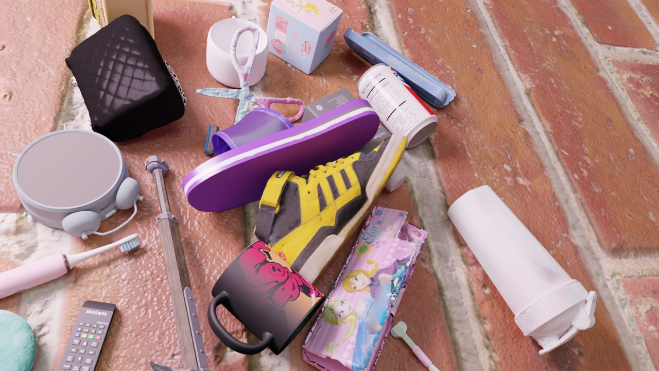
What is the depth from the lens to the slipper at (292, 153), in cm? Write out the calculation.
Edges: (186, 198), (379, 121)
Actual span across the view ≈ 27.3 cm
Span in the image = √((379 − 186)² + (198 − 121)²) = 208 px
Focal length ≈ 470 px
Depth = focal length × actual span / span in the image = 470 × 27.3 / 208 = 61.7 cm
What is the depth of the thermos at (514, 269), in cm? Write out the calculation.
Edges: (464, 193), (576, 334)
Actual span across the view ≈ 23.9 cm
Span in the image = √((576 − 464)² + (334 − 193)²) = 180 px
Depth = focal length × actual span / span in the image = 470 × 23.9 / 180 = 62.4 cm
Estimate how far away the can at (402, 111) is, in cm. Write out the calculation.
Edges: (365, 71), (427, 138)
Actual span across the view ≈ 14.6 cm
Span in the image = √((427 − 365)² + (138 − 71)²) = 91 px
Depth = focal length × actual span / span in the image = 470 × 14.6 / 91 = 75.4 cm
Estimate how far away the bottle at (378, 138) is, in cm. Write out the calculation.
Edges: (309, 103), (405, 179)
Actual span across the view ≈ 18.4 cm
Span in the image = √((405 − 309)² + (179 − 103)²) = 122 px
Depth = focal length × actual span / span in the image = 470 × 18.4 / 122 = 70.9 cm
